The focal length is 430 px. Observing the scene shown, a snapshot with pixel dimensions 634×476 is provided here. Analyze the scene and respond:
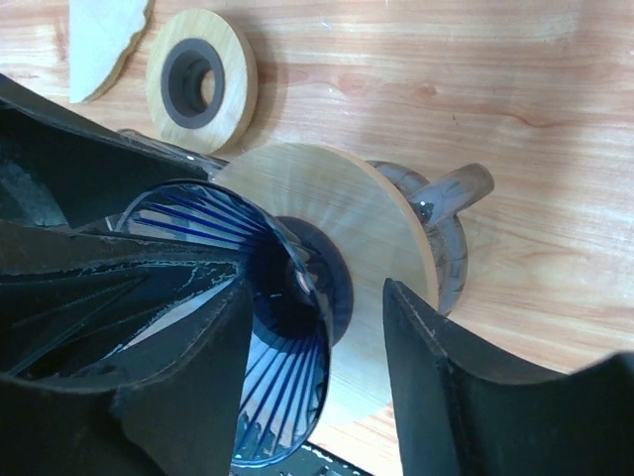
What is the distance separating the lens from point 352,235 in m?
0.16

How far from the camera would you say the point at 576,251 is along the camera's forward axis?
0.22 metres

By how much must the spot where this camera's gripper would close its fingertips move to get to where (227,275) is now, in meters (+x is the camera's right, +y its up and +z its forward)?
(-0.027, 0.004, 0.005)

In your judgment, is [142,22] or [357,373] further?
[142,22]

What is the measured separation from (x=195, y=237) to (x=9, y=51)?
46.4 cm

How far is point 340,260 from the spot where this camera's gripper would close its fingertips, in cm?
2.1

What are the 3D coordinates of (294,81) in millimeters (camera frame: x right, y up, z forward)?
(-15, 104, 283)

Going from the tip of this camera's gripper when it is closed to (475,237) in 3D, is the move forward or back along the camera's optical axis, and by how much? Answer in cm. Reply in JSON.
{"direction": "forward", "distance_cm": 9.1}

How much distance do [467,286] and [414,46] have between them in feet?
0.46

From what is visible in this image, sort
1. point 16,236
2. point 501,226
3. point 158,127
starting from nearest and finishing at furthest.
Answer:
point 16,236 → point 501,226 → point 158,127

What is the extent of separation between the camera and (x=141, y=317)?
144 mm

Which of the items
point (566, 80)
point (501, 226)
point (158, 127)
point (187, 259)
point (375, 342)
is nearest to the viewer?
point (187, 259)

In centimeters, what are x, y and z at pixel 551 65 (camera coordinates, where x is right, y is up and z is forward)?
(11.6, 8.5, 20.8)

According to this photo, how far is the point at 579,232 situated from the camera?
214mm

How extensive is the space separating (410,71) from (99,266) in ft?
0.66

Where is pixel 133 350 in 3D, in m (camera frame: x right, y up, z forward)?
(-0.036, -0.022, 0.084)

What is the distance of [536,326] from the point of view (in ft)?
0.76

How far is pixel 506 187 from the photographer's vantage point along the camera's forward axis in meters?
0.23

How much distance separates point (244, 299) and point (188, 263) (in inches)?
0.95

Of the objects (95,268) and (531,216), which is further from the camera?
(531,216)

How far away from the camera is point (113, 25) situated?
1.177 feet

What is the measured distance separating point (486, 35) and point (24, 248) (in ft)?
0.74

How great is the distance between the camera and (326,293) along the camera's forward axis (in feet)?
0.49

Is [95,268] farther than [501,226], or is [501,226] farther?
[501,226]

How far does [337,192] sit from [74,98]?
1.163ft

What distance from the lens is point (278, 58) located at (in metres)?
0.29

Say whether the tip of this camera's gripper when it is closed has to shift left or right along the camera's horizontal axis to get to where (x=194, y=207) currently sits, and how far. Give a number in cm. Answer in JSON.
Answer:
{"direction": "left", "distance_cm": 3.6}
